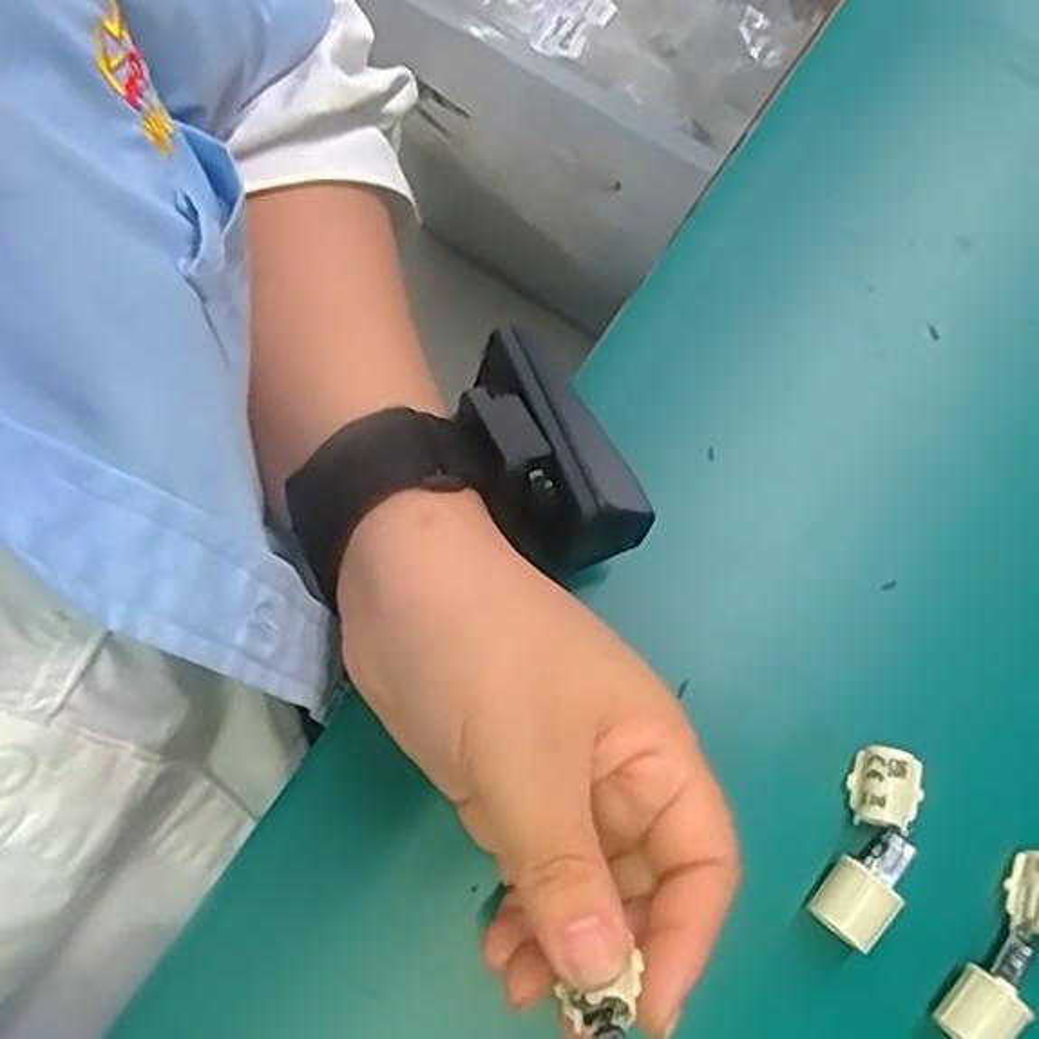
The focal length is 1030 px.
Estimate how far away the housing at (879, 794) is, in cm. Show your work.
Edges: (884, 745), (884, 828)
Physical span ~ 2.5 cm
Span in the image = 828 - 745 = 83 px
Distance = focal length * physical span / span in the image = 1030 * 2.5 / 83 = 31.0 cm
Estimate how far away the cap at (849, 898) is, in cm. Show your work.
Edges: (823, 879), (888, 928)
Physical span ~ 2.3 cm
Span in the image = sqrt((888 - 823)**2 + (928 - 879)**2) = 81 px
Distance = focal length * physical span / span in the image = 1030 * 2.3 / 81 = 29.2 cm
